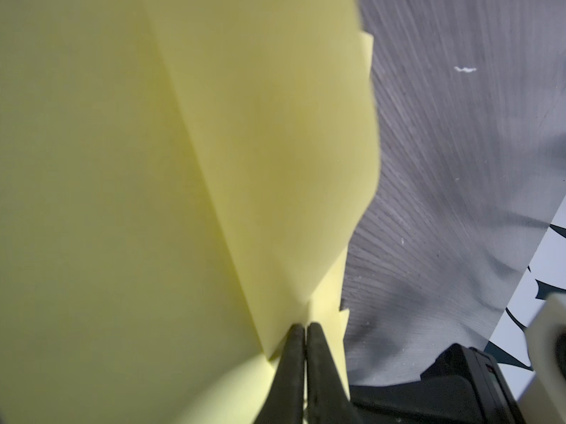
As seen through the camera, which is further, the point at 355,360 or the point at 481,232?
the point at 481,232

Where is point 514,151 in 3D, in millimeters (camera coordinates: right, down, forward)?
(200, -48, 187)

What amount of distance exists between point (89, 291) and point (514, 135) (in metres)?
0.267

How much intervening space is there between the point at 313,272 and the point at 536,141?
28.6 centimetres

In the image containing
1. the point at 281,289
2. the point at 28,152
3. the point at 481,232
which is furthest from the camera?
the point at 481,232

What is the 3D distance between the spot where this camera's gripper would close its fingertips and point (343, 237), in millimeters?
42

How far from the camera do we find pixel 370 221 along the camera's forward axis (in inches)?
4.10

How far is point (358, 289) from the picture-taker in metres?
0.119

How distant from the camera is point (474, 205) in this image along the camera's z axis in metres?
0.174

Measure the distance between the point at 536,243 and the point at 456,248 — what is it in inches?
20.11

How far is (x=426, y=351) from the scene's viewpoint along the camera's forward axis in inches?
9.15

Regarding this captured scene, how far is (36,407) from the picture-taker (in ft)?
0.192

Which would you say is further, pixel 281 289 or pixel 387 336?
pixel 387 336

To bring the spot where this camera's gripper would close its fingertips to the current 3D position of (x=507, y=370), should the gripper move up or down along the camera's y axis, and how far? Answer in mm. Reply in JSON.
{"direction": "down", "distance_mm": 303}

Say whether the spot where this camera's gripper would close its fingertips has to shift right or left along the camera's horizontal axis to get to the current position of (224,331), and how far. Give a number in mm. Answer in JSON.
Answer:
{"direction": "left", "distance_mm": 25}

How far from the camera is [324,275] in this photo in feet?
0.312

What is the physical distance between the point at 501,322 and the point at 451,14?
2.432ft

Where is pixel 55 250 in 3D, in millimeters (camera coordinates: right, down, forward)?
(-44, 7, 50)

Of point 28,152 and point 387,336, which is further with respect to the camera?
point 387,336

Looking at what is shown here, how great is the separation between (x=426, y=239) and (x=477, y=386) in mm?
75

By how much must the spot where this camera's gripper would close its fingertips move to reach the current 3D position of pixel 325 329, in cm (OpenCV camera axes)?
(1.3, 0.2, 1.2)

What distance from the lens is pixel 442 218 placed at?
0.147 meters

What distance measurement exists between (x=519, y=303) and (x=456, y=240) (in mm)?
603

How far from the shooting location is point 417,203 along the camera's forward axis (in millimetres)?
122

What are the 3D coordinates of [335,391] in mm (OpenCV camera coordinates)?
(14, 44, 63)

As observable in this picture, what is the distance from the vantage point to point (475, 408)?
0.111m

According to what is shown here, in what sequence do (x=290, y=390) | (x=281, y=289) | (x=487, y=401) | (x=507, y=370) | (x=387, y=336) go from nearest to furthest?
(x=290, y=390) < (x=281, y=289) < (x=487, y=401) < (x=387, y=336) < (x=507, y=370)
